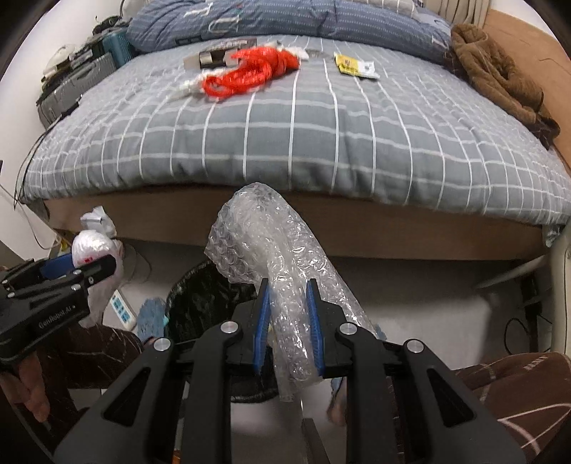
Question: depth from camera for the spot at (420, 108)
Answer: 10.4 inches.

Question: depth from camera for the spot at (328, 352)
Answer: 2.6 inches.

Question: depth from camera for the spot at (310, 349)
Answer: 3.4 inches.

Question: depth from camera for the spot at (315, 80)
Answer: 10.8 inches.

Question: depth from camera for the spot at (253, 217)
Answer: 5.1 inches.

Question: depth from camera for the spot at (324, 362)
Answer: 2.5 inches.

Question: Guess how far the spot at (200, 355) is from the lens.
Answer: 2.3 inches.

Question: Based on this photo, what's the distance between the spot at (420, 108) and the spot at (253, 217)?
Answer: 12.8 inches.

